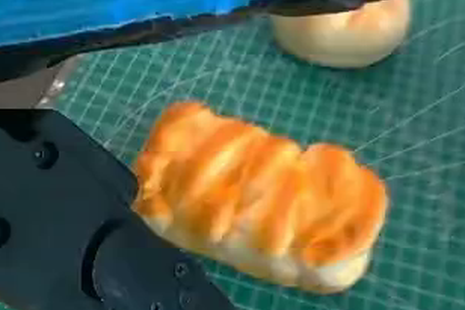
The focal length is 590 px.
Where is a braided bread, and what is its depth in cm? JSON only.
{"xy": [233, 192], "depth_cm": 23.8}
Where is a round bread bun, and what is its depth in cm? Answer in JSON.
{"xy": [358, 38], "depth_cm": 30.3}
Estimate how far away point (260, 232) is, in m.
0.23
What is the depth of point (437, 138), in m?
0.30
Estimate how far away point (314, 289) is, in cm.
23.8
